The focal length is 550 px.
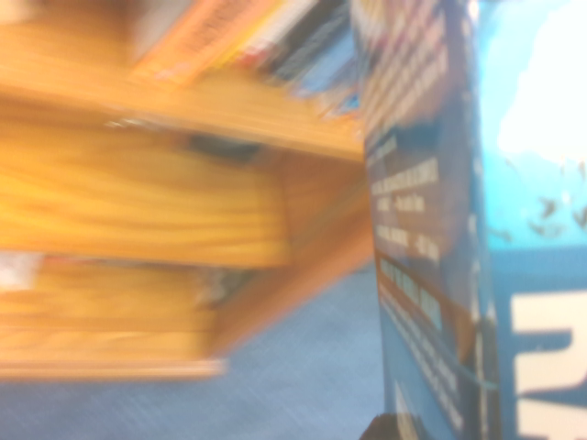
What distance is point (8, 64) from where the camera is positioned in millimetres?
403

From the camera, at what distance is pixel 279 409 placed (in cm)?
119.4

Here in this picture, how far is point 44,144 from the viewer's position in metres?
0.703

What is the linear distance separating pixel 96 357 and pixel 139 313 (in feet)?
0.359

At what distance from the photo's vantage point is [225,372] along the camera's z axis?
45.93 inches

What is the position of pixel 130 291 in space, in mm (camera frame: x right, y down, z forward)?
(-317, 148, 1079)

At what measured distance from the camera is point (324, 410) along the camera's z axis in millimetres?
1238

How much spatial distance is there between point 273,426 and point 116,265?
468mm

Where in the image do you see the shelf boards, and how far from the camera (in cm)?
(138, 202), 73.6 cm

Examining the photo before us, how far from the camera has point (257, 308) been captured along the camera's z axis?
3.106ft

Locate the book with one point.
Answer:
[440,237]

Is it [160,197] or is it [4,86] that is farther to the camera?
[160,197]

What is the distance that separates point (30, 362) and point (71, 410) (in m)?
0.138

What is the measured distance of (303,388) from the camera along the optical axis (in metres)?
1.237

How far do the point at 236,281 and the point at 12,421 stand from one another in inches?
18.03

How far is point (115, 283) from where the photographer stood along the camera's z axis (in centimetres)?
107.1

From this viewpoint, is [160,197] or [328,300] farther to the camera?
[328,300]

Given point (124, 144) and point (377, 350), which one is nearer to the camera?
point (124, 144)

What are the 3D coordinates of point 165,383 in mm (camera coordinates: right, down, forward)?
(-256, 336, 1111)
